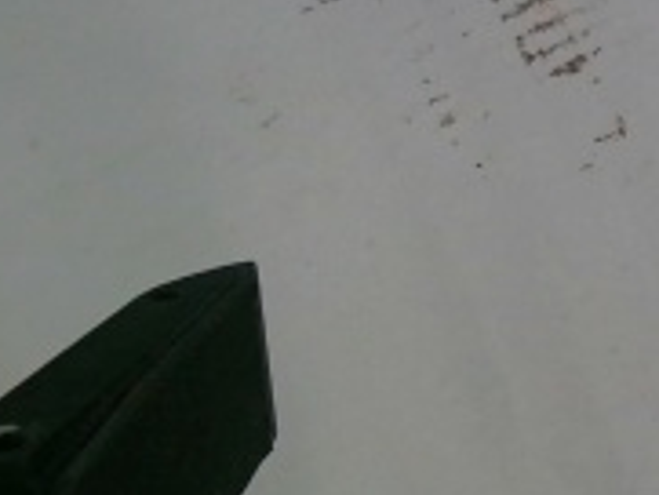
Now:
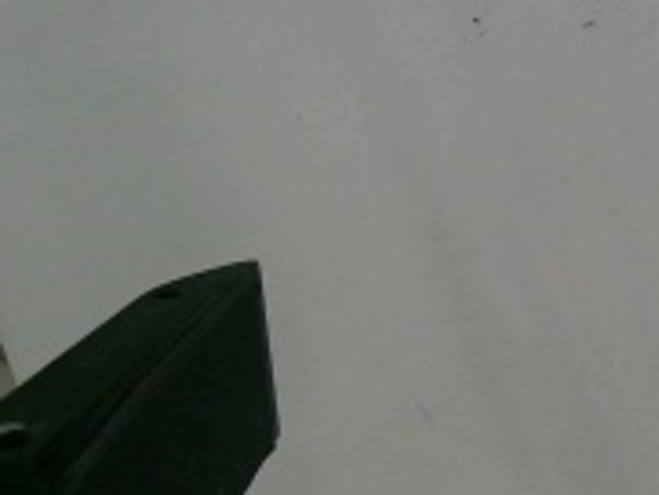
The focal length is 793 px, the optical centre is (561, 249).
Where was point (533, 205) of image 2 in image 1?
[535, 344]
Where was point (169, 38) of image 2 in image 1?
[187, 188]
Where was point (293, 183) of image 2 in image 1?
[302, 327]
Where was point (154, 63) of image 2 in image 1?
[173, 212]
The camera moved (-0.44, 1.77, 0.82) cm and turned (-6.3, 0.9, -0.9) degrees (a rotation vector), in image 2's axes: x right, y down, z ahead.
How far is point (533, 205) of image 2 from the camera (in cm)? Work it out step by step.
Same point in image 1: (535, 344)
Lens distortion: small
With the camera's turn undone = (535, 344) rotated by (6.3, -0.9, 0.9) degrees = (522, 256)
Parallax in y = 256 − 205 = 51 px
Pixels from centre = 256 − 249 = 7 px
Depth = (focal length × move down − pixels from centre × move ahead) ÷ parallax = (793 × 1.77 − 7 × 0.82) ÷ 51 = (1403.61 − 5.74) ÷ 51 = 1397.87 ÷ 51 = 27.4 cm
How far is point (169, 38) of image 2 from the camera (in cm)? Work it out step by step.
Same point in image 1: (187, 188)
Lens distortion: small
With the camera's turn undone = (187, 188) rotated by (6.3, -0.9, 0.9) degrees = (168, 92)
Parallax in y = 92 − 38 = 54 px
Pixels from centre = 92 − 249 = -157 px
Depth = (focal length × move down − pixels from centre × move ahead) ÷ parallax = (793 × 1.77 − (-157) × 0.82) ÷ 54 = (1403.61 − (-128.74)) ÷ 54 = 1532.35 ÷ 54 = 28.4 cm
